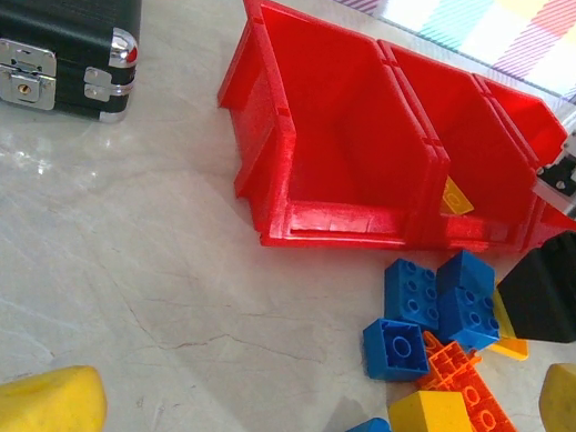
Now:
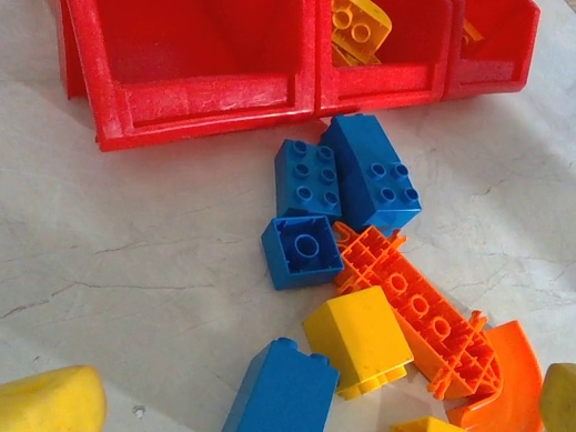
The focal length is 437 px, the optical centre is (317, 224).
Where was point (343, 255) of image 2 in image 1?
[430, 360]
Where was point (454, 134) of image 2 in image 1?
hidden
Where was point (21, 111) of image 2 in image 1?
[207, 196]
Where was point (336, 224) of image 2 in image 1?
[425, 333]
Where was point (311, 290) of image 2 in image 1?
[395, 385]
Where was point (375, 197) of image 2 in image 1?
[464, 318]
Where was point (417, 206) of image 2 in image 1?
[496, 334]
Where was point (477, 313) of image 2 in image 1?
out of view
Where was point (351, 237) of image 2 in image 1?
[437, 346]
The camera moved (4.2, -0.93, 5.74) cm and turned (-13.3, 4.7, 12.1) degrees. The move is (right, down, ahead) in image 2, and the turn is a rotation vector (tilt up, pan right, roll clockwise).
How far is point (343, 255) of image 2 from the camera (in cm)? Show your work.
In image 1: (430, 360)
Lens distortion: small
With the camera's turn undone = (430, 360) rotated by (13.3, -4.7, -12.1) degrees = (403, 232)
Shift in x = 403 - 343 = 60 px
Pixels from centre = 403 - 317 = 86 px
Depth = (focal length · move right - pixels from centre · move ahead) / shift = (437 · 4.2 - 86 · 5.74) / 60 = (1835.4 - 493.64) / 60 = 1341.76 / 60 = 22.4 cm
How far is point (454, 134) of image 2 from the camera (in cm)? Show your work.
In image 1: hidden, so can't triangulate
Depth ≈ 36.3 cm
